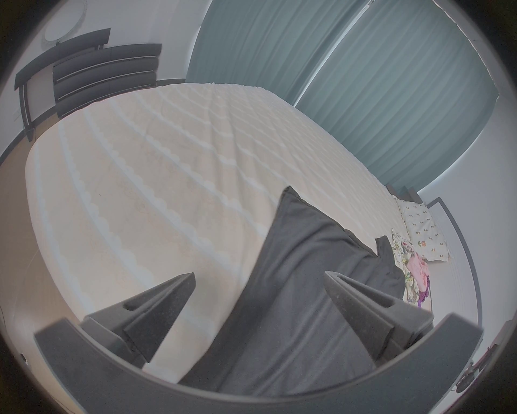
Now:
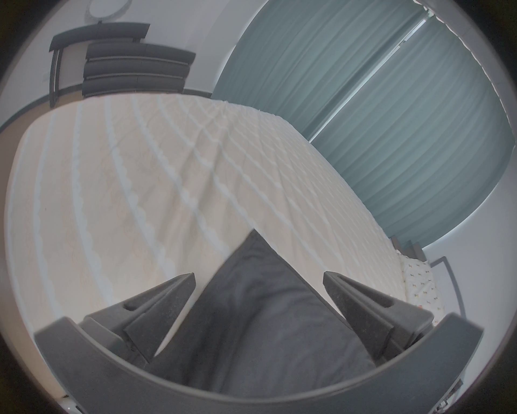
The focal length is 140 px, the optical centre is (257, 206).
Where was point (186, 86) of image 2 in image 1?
[158, 78]
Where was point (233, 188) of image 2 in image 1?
[253, 151]
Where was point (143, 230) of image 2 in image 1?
[204, 186]
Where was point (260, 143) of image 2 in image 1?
[256, 114]
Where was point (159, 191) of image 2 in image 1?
[203, 159]
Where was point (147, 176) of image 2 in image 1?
[188, 151]
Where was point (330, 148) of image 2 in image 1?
[315, 109]
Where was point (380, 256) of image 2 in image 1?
[377, 198]
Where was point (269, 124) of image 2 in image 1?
[256, 97]
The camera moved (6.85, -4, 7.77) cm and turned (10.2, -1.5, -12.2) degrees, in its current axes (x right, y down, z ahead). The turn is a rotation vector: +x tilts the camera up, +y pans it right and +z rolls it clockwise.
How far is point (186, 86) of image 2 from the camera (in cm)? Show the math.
In image 1: (158, 78)
Lens distortion: too large to triangulate
Estimated depth ≈ 131.1 cm
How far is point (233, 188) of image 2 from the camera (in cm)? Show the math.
In image 1: (253, 151)
Lens distortion: small
Without the rotation = (253, 151) rotated by (-10.2, 1.5, 12.2) degrees = (265, 179)
Shift in x = 265 − 233 = 32 px
Pixels from centre = 265 − 257 = 8 px
Depth = (focal length × move right − pixels from centre × move ahead) ÷ shift = (140 × 6.85 − 8 × 7.77) ÷ 32 = (959 − 62.16) ÷ 32 = 896.84 ÷ 32 = 28.0 cm
